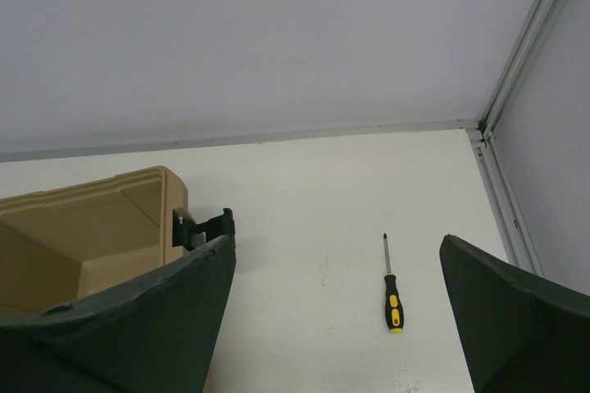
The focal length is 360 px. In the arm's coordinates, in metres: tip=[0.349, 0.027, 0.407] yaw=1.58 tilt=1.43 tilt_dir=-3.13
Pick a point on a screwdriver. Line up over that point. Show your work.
Screwdriver: pixel (392, 291)
Going straight down, the gripper lands at: (349, 363)
Offset right in the image ≈ 0.063 m
Offset up in the image ≈ 0.093 m
Image right, in the arm's axes = (cos(yaw), sin(yaw)) = (cos(1.58), sin(1.58)) = (-0.009, 1.000)
Image up, in the arm's axes = (-sin(yaw), cos(yaw)) = (-1.000, -0.009)
Move = offset right · image right + offset up · image up = 0.063 · (-0.009, 1.000) + 0.093 · (-1.000, -0.009) = (-0.094, 0.062) m
Goal = tip + move = (0.349, 0.027) + (-0.094, 0.062) = (0.255, 0.089) m
Distance to move = √((-0.094)² + 0.062²) = 0.113 m
Already lined up (within 0.02 m)? 0.113 ≥ 0.02, so no
